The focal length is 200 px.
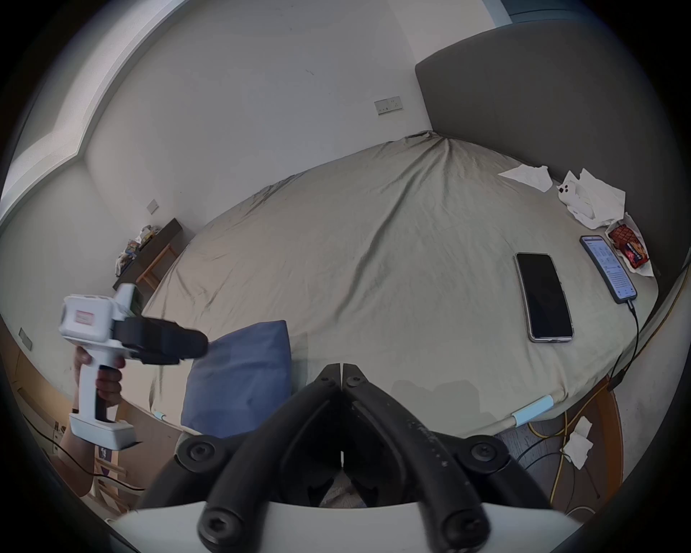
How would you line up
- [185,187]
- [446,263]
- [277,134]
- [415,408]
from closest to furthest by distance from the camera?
[415,408]
[446,263]
[277,134]
[185,187]

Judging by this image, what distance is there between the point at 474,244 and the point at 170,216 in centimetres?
224.7

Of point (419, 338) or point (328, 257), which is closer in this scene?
point (419, 338)

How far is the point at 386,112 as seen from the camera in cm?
103.6

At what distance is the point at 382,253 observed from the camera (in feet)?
1.286

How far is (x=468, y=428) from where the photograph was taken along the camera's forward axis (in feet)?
0.492

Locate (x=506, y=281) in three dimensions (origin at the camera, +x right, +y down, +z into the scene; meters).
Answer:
(0.244, 0.006, 0.247)

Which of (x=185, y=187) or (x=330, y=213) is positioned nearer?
(x=330, y=213)

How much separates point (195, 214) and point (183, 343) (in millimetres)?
1814

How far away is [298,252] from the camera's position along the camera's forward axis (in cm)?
50.7

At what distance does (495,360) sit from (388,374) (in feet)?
0.441

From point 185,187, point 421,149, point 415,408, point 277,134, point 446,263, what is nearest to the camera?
point 415,408

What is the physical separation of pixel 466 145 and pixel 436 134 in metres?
0.420

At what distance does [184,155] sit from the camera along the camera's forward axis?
1082 millimetres

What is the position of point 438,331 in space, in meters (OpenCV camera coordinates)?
(0.122, 0.071, 0.246)

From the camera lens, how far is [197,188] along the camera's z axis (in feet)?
4.243

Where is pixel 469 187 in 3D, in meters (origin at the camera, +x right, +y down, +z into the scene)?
(0.335, -0.242, 0.453)

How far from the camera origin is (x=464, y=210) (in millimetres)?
394

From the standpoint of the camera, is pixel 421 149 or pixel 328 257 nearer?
pixel 328 257

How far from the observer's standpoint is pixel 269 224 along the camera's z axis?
749mm

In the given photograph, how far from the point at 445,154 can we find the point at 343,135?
2.544 ft

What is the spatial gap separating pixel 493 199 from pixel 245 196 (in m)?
1.590

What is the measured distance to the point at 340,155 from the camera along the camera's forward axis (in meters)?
1.247
